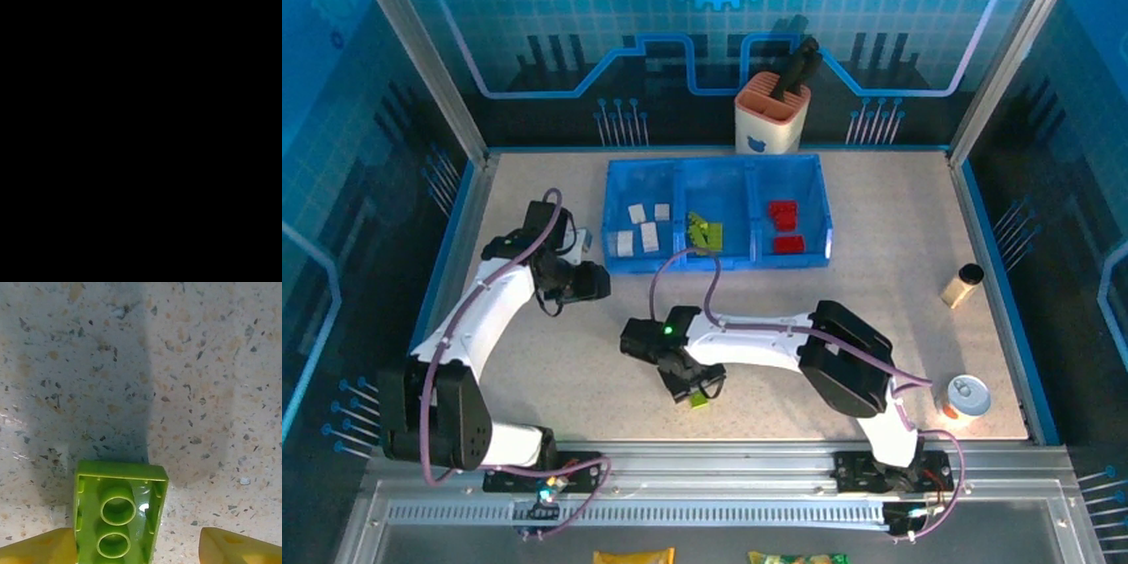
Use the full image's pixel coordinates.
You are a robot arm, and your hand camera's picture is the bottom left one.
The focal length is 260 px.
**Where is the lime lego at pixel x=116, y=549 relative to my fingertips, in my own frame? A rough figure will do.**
left by 1 cm, then down by 1 cm, then forward by 1 cm

